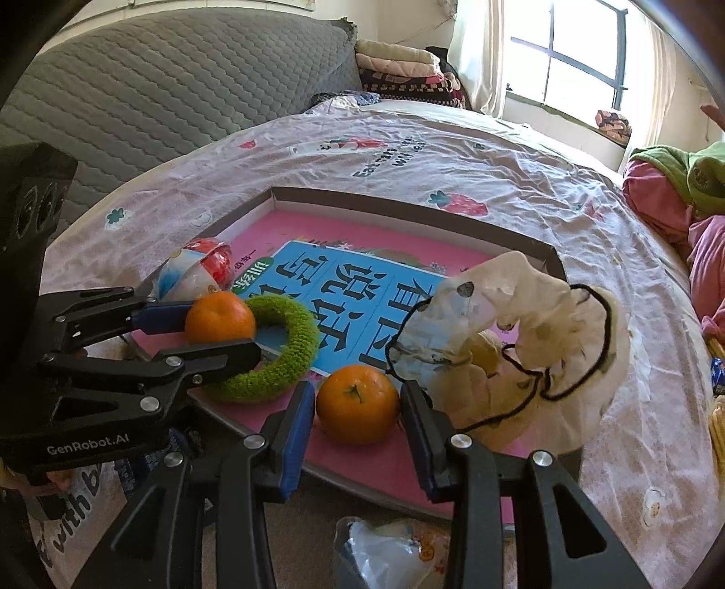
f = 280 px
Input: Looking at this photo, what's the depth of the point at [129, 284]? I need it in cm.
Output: 21.6 centimeters
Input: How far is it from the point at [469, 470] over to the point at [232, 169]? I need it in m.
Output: 0.497 meters
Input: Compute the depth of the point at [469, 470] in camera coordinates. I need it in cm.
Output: 6.3 centimeters
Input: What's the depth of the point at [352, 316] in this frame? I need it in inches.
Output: 7.3 inches
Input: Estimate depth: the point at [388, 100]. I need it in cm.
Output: 119.5 centimeters
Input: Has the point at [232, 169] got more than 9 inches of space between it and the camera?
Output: yes
